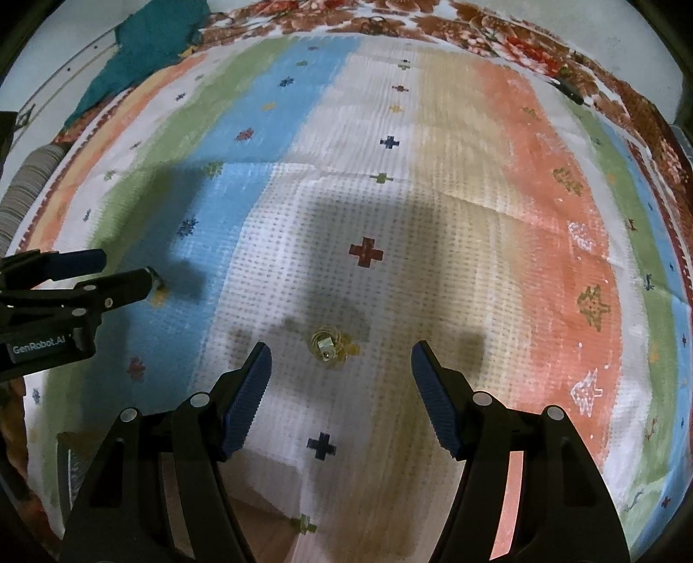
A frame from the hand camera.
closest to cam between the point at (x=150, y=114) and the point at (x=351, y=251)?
point at (x=351, y=251)
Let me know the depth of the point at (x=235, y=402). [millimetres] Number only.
74
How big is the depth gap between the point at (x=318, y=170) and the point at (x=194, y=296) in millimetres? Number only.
31
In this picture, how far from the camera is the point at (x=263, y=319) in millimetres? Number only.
150
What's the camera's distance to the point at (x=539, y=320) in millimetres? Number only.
142
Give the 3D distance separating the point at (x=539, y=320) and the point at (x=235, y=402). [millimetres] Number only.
179
